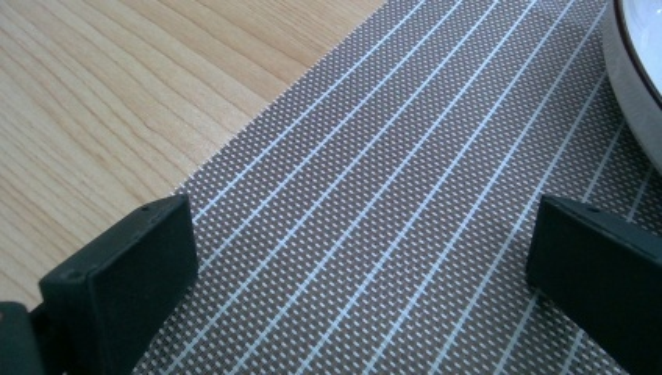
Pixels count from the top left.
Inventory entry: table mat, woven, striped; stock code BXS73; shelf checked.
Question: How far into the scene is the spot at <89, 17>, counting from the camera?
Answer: Around 14.5 centimeters

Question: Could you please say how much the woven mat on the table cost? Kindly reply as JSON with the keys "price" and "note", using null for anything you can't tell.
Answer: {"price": null, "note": "I'm afraid the price can't be told from the photo."}

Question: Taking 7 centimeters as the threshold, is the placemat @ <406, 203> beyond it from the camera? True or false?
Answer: True

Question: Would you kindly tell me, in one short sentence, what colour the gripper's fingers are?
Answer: The gripper's fingers are black.

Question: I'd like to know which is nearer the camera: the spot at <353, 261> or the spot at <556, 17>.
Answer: The spot at <353, 261>

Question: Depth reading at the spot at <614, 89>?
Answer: Around 9.7 centimeters

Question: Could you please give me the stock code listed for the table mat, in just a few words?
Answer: Stock code BXS73

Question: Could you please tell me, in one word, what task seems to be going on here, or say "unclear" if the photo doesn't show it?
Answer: Unclear

